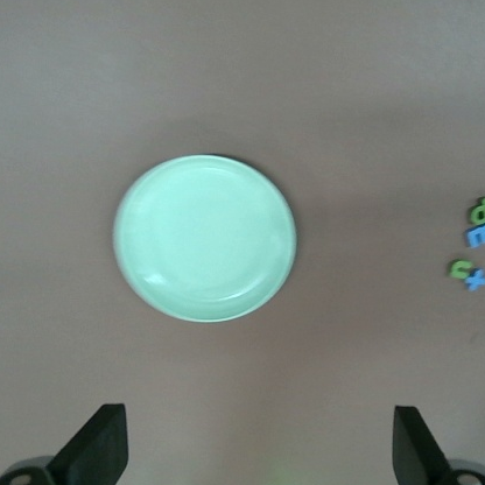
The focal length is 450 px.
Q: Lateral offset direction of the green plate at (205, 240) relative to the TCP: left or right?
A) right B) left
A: B
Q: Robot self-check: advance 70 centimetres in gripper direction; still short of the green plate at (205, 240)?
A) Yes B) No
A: B
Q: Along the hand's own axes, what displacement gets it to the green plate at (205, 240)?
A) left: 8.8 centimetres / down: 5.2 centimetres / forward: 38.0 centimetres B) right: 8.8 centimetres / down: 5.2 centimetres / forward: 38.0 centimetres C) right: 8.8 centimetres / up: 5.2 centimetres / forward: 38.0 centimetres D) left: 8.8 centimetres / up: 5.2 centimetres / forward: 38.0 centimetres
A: D
